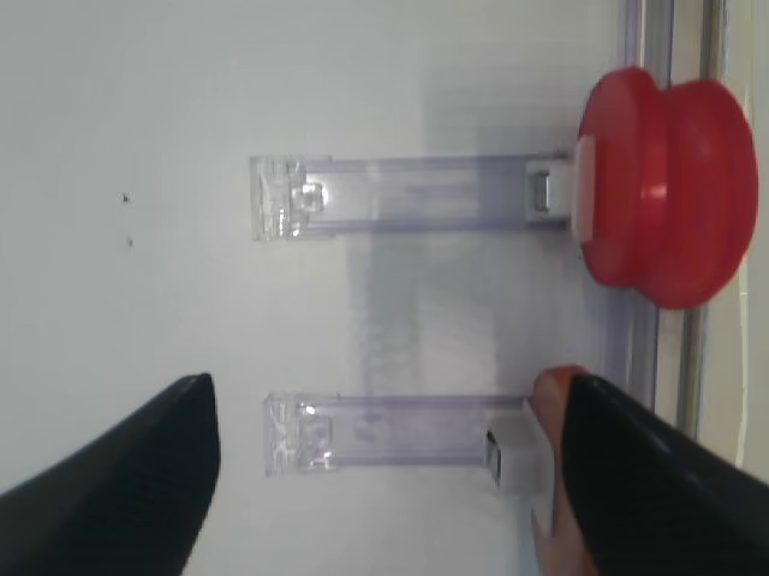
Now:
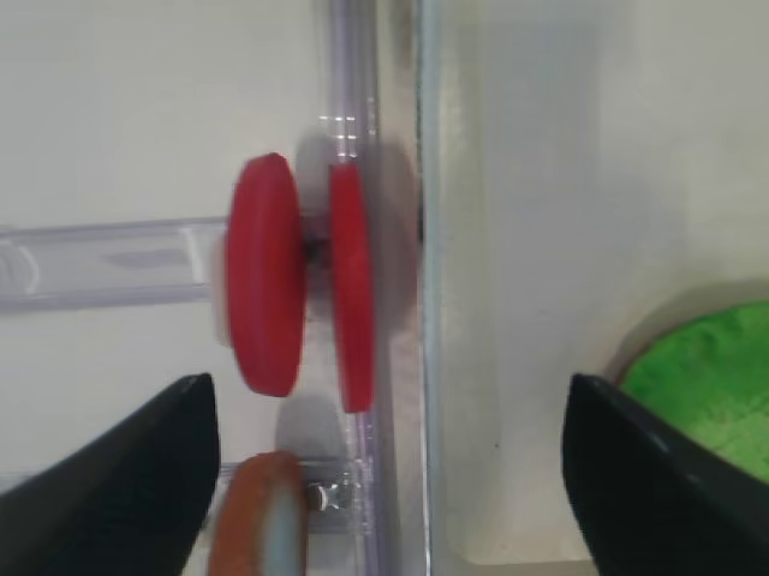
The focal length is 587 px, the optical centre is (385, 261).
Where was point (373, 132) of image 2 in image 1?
hidden
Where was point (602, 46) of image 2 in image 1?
out of view
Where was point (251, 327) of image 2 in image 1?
[647, 197]
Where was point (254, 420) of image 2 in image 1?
[510, 350]
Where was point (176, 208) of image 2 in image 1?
[468, 150]
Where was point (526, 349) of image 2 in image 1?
out of view
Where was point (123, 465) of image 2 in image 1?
on the gripper
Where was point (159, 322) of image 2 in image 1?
[438, 253]
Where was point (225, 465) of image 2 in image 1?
[478, 393]
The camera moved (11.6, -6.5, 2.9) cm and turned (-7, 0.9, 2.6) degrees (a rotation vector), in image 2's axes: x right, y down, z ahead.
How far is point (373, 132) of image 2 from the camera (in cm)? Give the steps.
Same point in image 1: hidden, so can't triangulate
Estimated depth ≈ 22.9 cm
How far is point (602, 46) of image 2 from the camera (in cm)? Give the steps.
Same point in image 1: out of view, so can't triangulate
Estimated depth ≈ 21.8 cm
